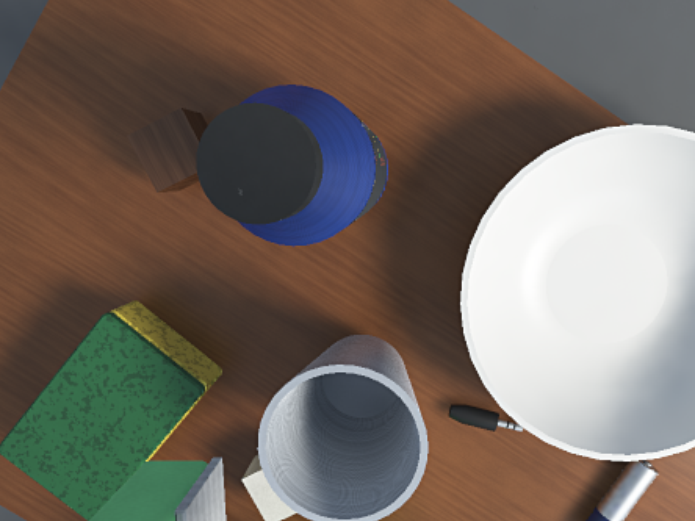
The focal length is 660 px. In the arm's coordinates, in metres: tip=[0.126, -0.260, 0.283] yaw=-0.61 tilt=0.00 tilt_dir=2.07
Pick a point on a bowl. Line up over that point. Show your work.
Bowl: pixel (633, 293)
Where the gripper would land: (439, 296)
Gap right in the image ≈ 0.094 m
Gap up in the image ≈ 0.001 m
Image right, in the arm's axes = (cos(yaw), sin(yaw)) = (cos(-0.61), sin(-0.61)) = (0.820, -0.573)
Image up, in the arm's axes = (-sin(yaw), cos(yaw)) = (0.573, 0.820)
Move = gap right × image right + gap up × image up = 0.094 × (0.820, -0.573) + 0.001 × (0.573, 0.820) = (0.078, -0.053) m
Target = tip + move = (0.126, -0.260) + (0.078, -0.053) = (0.204, -0.313) m
Distance to move = √(0.078² + (-0.053)²) = 0.094 m
Lined up already (within 0.02 m)? 0.094 ≥ 0.02, so no
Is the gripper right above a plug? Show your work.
Plug: pixel (479, 418)
Where the gripper would land: (439, 296)
Gap right in the image ≈ 0.019 m
Gap up in the image ≈ -0.060 m
Image right, in the arm's axes = (cos(yaw), sin(yaw)) = (cos(-0.61), sin(-0.61)) = (0.820, -0.573)
Image up, in the arm's axes = (-sin(yaw), cos(yaw)) = (0.573, 0.820)
Move = gap right × image right + gap up × image up = 0.019 × (0.820, -0.573) + (-0.060) × (0.573, 0.820) = (-0.019, -0.060) m
Target = tip + move = (0.126, -0.260) + (-0.019, -0.060) = (0.107, -0.320) m
Distance to move = √((-0.019)² + (-0.060)²) = 0.063 m
Lined up (within 0.02 m)? 0.063 ≥ 0.02, so no
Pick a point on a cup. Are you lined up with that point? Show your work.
Cup: pixel (345, 435)
Where the gripper would land: (439, 296)
Gap right in the image ≈ -0.048 m
Gap up in the image ≈ -0.063 m
Image right, in the arm's axes = (cos(yaw), sin(yaw)) = (cos(-0.61), sin(-0.61)) = (0.820, -0.573)
Image up, in the arm's axes = (-sin(yaw), cos(yaw)) = (0.573, 0.820)
Move = gap right × image right + gap up × image up = -0.048 × (0.820, -0.573) + (-0.063) × (0.573, 0.820) = (-0.075, -0.024) m
Target = tip + move = (0.126, -0.260) + (-0.075, -0.024) = (0.051, -0.284) m
Distance to move = √((-0.075)² + (-0.024)²) = 0.079 m
Lined up (within 0.02 m)? 0.079 ≥ 0.02, so no
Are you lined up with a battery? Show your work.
Battery: pixel (617, 503)
Where the gripper would land: (439, 296)
Gap right in the image ≈ 0.088 m
Gap up in the image ≈ -0.105 m
Image right, in the arm's axes = (cos(yaw), sin(yaw)) = (cos(-0.61), sin(-0.61)) = (0.820, -0.573)
Image up, in the arm's axes = (-sin(yaw), cos(yaw)) = (0.573, 0.820)
Move = gap right × image right + gap up × image up = 0.088 × (0.820, -0.573) + (-0.105) × (0.573, 0.820) = (0.012, -0.137) m
Target = tip + move = (0.126, -0.260) + (0.012, -0.137) = (0.138, -0.397) m
Distance to move = √(0.012² + (-0.137)²) = 0.138 m
Lined up (within 0.02 m)? 0.138 ≥ 0.02, so no
